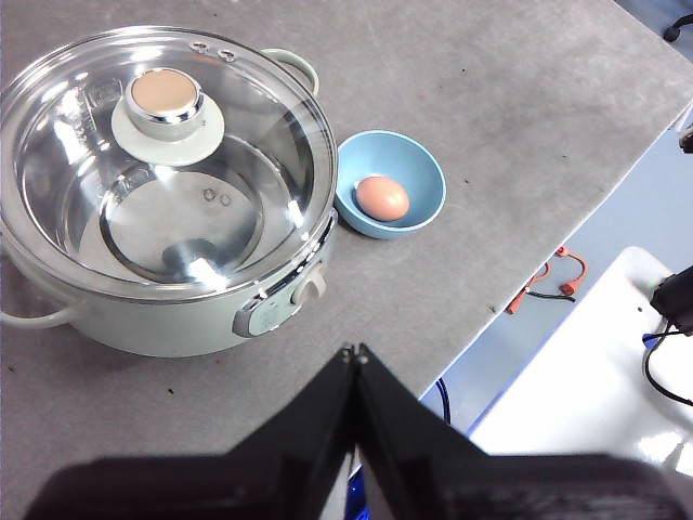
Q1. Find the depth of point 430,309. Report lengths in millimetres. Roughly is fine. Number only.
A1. 491

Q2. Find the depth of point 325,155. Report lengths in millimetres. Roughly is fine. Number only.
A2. 387

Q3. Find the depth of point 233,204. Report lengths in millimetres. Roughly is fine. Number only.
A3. 459

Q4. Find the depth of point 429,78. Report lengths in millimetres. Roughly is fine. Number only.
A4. 638

